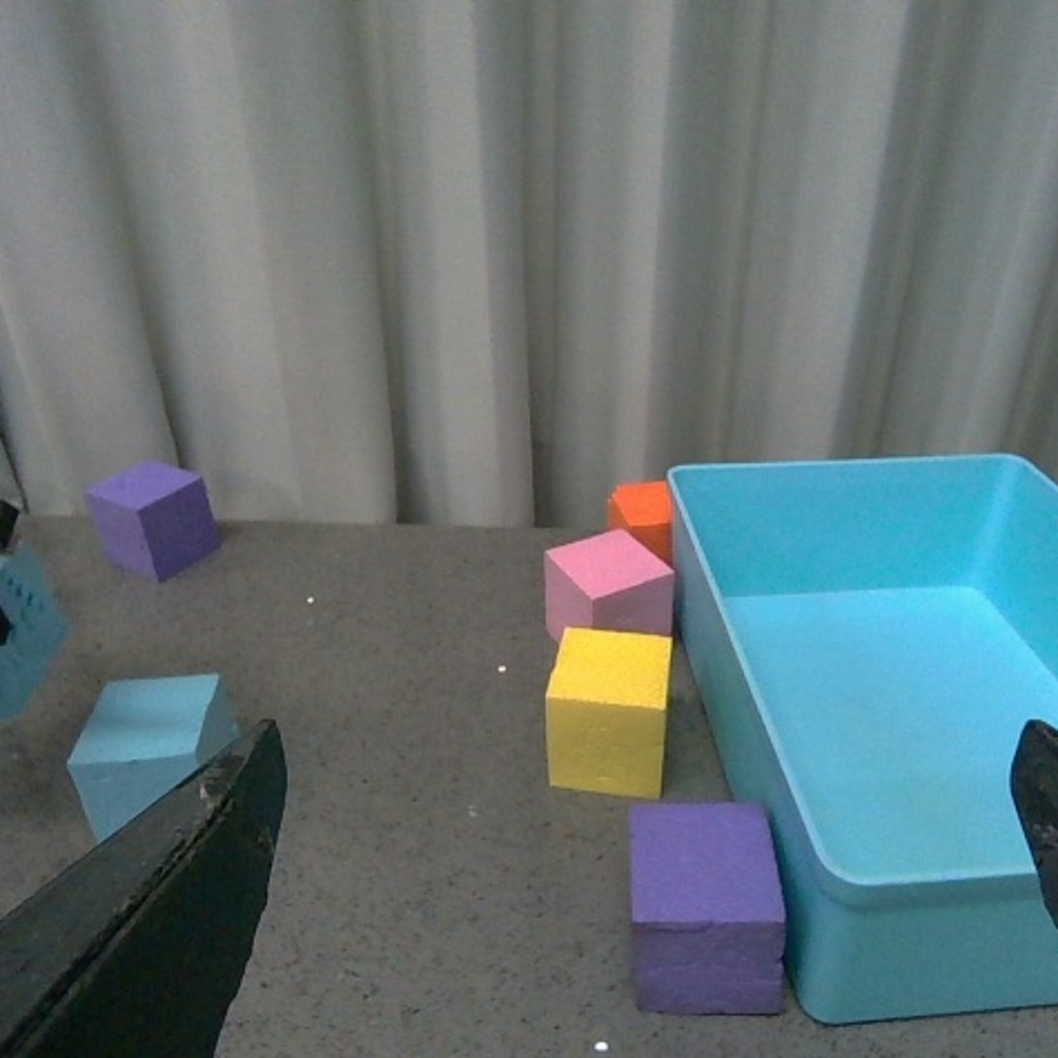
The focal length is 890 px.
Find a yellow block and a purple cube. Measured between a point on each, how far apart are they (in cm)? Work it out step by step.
Yellow block: at (609, 689), depth ≈ 43.7 cm
Purple cube: at (707, 903), depth ≈ 33.5 cm
Gap across the image ≈ 7.2 cm
Depth gap = 43.7 - 33.5 = 10.2 cm
Total distance = √(gap across the image² + depth gap²) = √(7.2² + 10.2²) = 12.5 cm
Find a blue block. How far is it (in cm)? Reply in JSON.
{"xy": [152, 729], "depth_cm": 41.4}
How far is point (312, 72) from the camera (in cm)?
55.4
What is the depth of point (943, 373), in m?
0.670
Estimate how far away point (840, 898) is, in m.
0.303
